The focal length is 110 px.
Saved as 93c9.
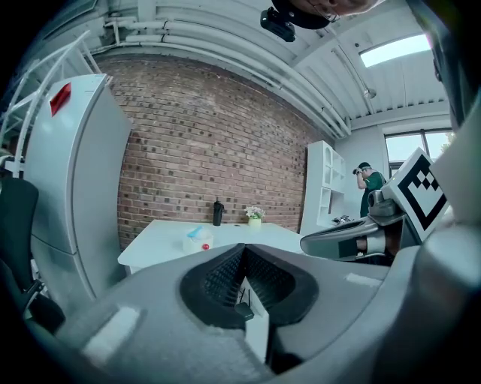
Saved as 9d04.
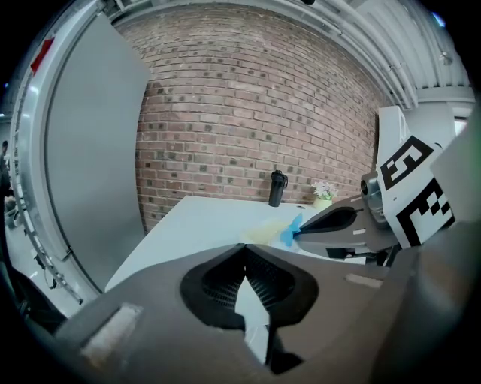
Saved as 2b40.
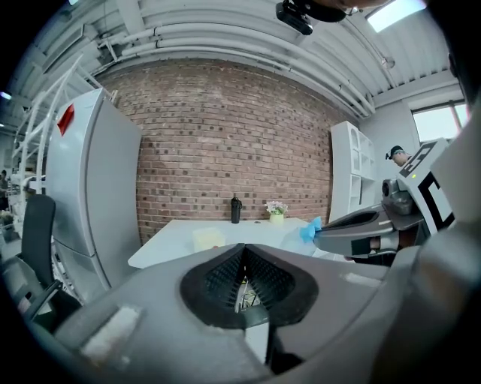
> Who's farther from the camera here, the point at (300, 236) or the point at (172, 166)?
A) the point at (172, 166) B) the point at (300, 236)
A
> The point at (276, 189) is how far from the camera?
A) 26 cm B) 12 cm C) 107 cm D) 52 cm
C
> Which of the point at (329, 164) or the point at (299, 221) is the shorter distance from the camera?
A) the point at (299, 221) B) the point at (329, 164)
A
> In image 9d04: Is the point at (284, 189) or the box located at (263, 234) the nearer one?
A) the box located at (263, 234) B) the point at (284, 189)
A
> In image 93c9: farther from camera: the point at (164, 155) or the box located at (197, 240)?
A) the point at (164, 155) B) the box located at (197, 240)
A
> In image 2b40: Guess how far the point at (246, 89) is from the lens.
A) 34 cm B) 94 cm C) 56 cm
B
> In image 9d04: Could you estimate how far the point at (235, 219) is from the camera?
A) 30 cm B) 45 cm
B
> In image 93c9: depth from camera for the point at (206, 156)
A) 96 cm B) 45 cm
A
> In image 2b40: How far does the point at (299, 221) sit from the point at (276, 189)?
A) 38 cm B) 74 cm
A
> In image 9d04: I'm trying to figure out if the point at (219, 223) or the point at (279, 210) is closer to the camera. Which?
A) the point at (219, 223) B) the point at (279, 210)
A
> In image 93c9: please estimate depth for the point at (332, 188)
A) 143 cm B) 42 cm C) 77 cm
A
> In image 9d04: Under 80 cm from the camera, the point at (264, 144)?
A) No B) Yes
B
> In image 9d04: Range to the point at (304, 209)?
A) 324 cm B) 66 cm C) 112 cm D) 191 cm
B
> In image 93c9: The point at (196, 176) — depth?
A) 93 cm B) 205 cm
A
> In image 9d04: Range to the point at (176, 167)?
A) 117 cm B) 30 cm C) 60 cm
C
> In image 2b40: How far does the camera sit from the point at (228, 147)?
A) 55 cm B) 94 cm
B
